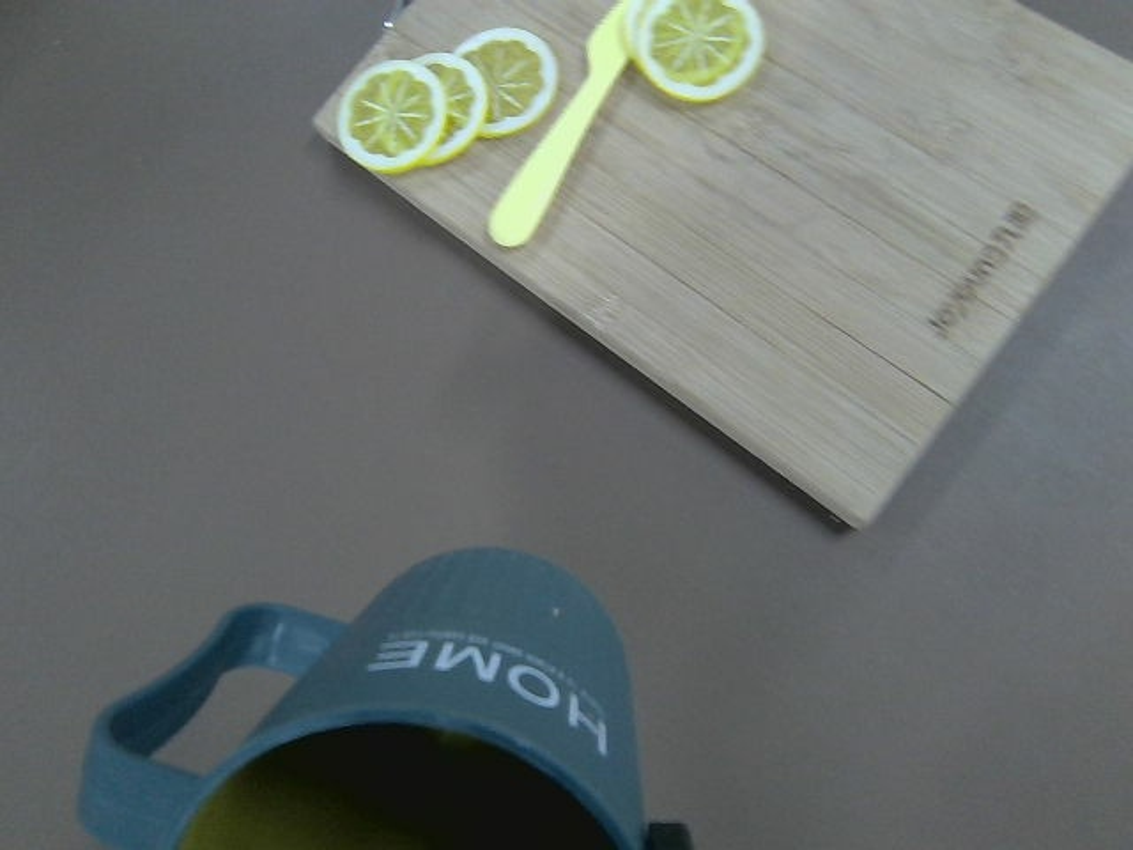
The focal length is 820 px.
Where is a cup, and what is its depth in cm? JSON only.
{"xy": [478, 709], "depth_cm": 13.0}
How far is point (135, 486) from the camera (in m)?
0.408
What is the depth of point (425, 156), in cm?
39.3
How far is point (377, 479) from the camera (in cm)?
39.0
